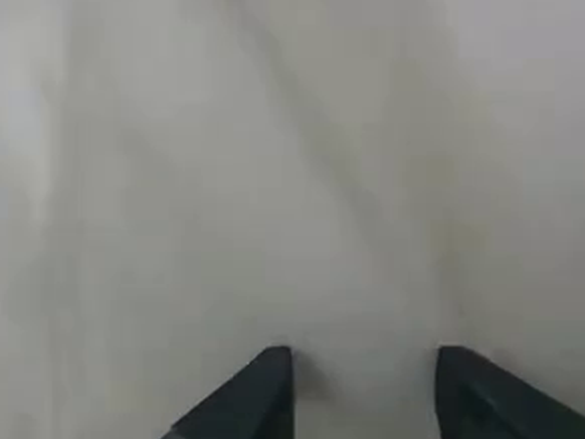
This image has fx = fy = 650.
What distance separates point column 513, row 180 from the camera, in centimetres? 10.9 cm
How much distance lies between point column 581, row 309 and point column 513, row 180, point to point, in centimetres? 2.4 cm
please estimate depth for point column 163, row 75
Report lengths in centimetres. 12.7 cm
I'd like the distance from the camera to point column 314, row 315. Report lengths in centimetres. 11.5 cm
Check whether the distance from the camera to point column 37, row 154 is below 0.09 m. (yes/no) no
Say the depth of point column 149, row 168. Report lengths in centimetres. 12.5 cm
